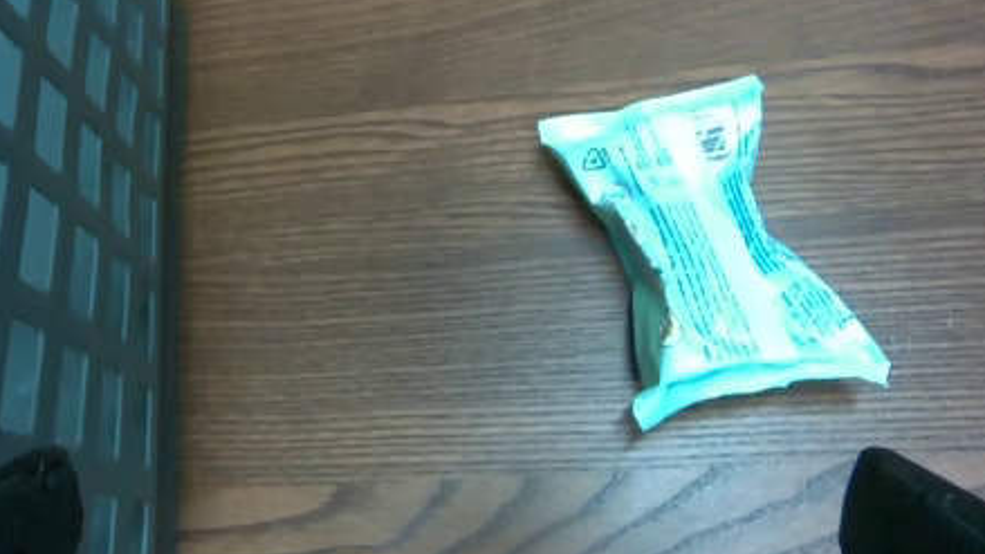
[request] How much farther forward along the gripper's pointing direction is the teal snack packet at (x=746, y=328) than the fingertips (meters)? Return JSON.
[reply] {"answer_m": 0.127}
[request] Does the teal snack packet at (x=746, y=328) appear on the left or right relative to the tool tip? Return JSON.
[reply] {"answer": "right"}
